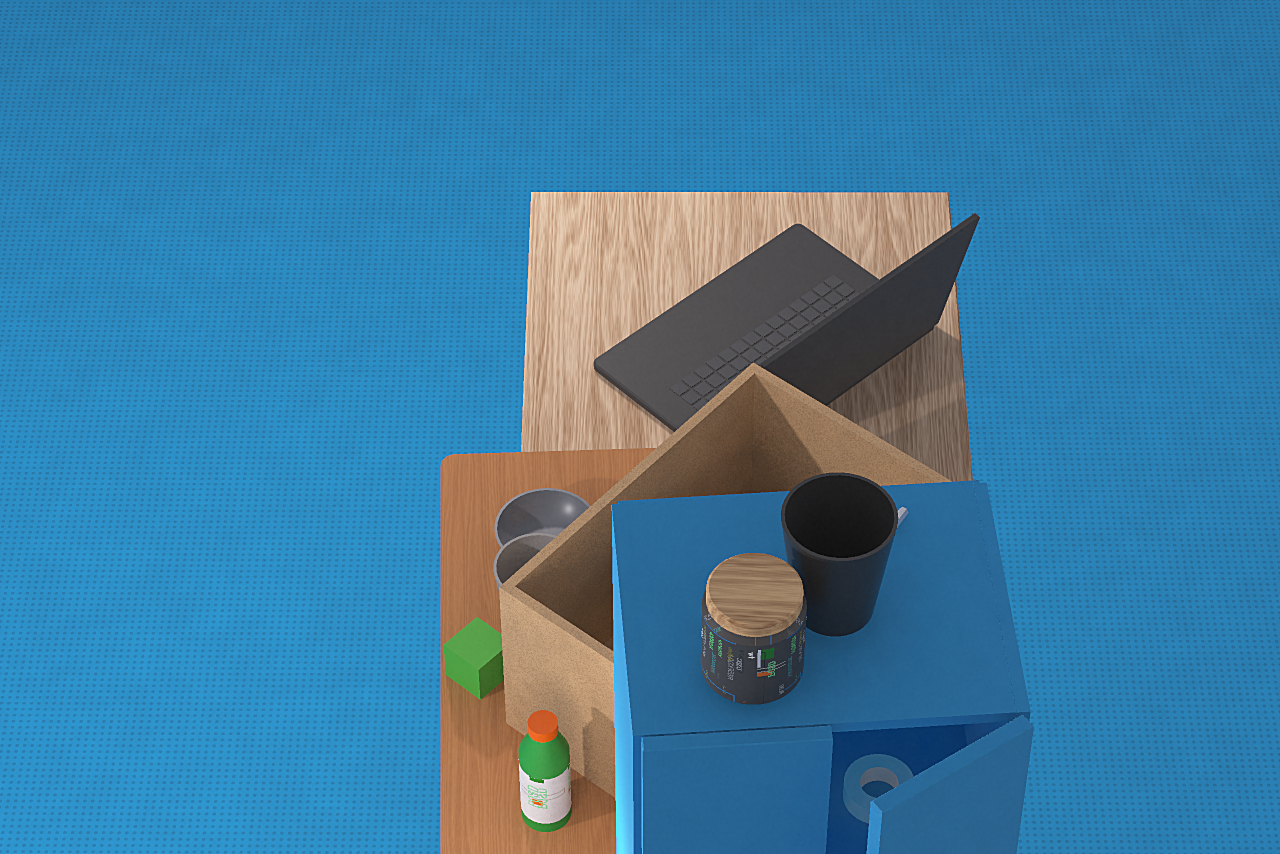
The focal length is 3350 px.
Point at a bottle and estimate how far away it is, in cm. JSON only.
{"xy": [544, 774], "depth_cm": 330.3}
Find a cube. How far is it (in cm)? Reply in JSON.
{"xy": [475, 658], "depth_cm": 346.1}
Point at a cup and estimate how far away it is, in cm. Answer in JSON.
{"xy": [839, 547], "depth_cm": 262.9}
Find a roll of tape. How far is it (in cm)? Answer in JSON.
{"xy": [869, 773], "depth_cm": 280.2}
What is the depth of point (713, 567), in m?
2.659
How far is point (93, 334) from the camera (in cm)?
508.3
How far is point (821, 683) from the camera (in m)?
2.579
